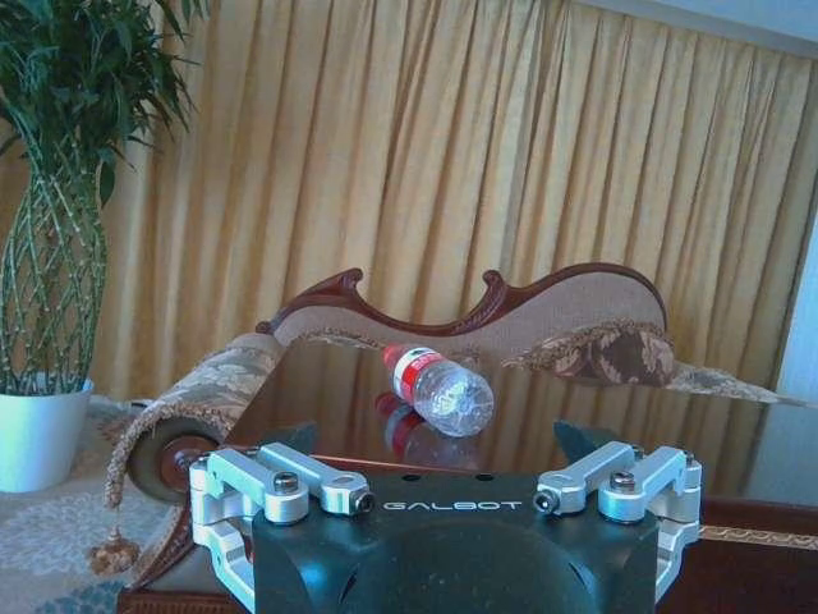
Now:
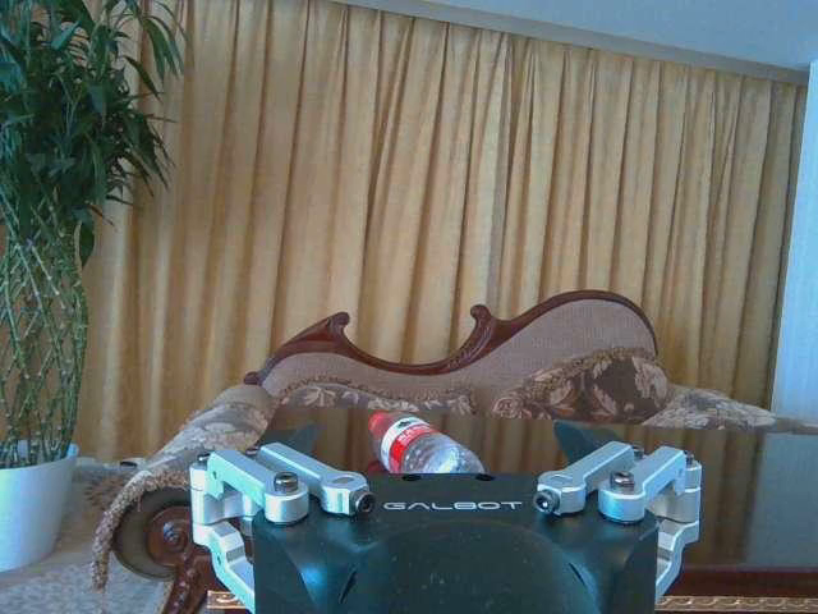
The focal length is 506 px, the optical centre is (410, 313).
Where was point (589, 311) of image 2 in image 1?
[602, 284]
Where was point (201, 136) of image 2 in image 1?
[223, 83]
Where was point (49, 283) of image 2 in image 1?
[70, 219]
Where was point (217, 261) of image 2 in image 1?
[234, 211]
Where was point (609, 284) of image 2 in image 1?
[623, 259]
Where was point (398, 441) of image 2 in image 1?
[411, 367]
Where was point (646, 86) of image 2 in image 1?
[680, 58]
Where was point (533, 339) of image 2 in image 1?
[543, 308]
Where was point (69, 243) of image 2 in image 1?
[90, 181]
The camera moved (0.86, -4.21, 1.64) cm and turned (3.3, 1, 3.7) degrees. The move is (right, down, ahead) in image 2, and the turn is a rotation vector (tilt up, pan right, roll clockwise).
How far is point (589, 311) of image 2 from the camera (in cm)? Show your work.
Match in image 1: (602, 284)
Lens distortion: small
Corrected for the turn = (602, 284) rotated by (-3.3, -1, -3.7) degrees = (590, 301)
Parallax in y = 301 - 311 = -10 px
Pixels from centre = 301 - 313 = -12 px
Depth = (focal length · move down - pixels from centre · move ahead) / parallax = (506 · (-4.21) - (-12) · 1.64) / (-10) = (-2130.26 - (-19.68)) / (-10) = -2110.58 / (-10) = 211.1 cm
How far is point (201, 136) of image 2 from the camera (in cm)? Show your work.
Match in image 1: (223, 83)
Lens distortion: small
Corrected for the turn = (223, 83) rotated by (-3.3, -1, -3.7) degrees = (204, 128)
Parallax in y = 128 - 136 = -8 px, too small to triangulate
Depth ≈ 234.0 cm
